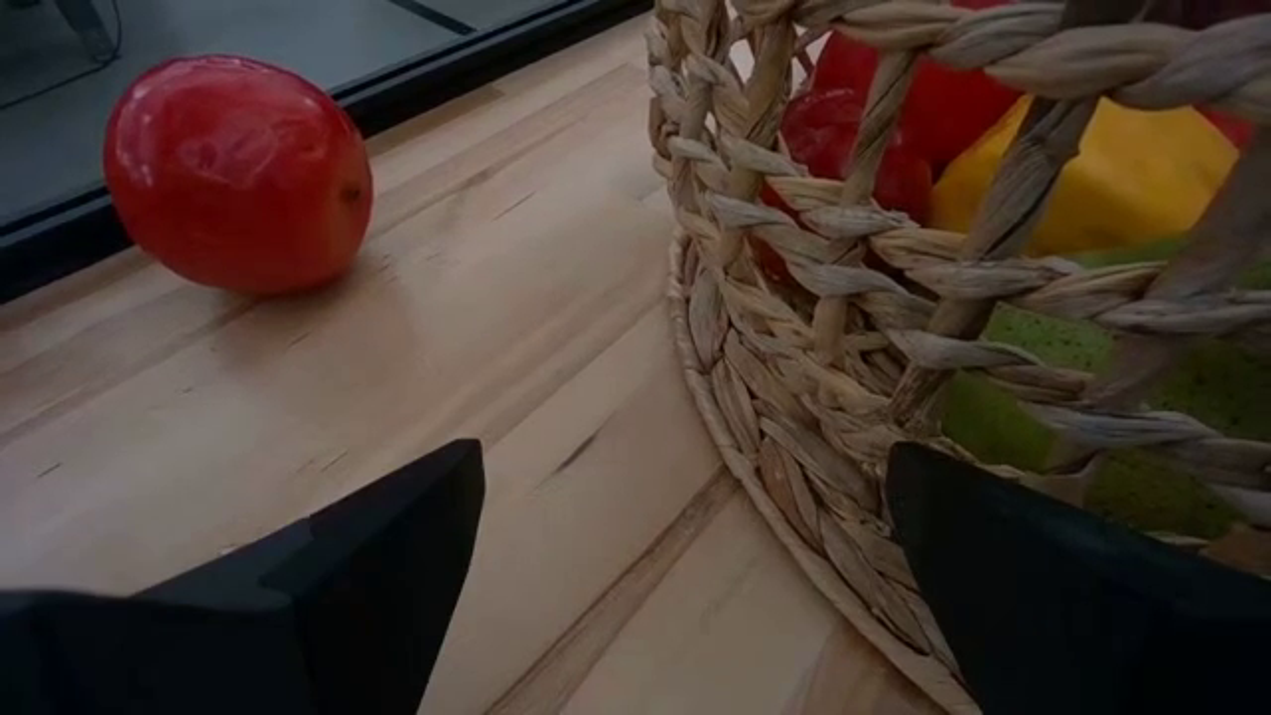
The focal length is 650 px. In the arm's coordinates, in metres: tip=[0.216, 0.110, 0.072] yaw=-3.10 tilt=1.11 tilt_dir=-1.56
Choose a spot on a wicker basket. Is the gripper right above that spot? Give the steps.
Wicker basket: at (797, 428)
Where the gripper would land: (664, 640)
Gap right in the image ≈ 0.043 m
Gap up in the image ≈ 0.062 m
Image right, in the arm's axes = (cos(yaw), sin(yaw)) = (cos(-3.10), sin(-3.10)) = (-0.999, -0.042)
Image up, in the arm's axes = (-sin(yaw), cos(yaw)) = (0.042, -0.999)
Move = gap right × image right + gap up × image up = 0.043 × (-0.999, -0.042) + 0.062 × (0.042, -0.999) = (-0.040, -0.064) m
Target = tip + move = (0.216, 0.110) + (-0.040, -0.064) = (0.176, 0.046) m
Length of the move = √((-0.040)² + (-0.064)²) = 0.075 m
Lined up (within 0.02 m)? 0.075 ≥ 0.02, so no
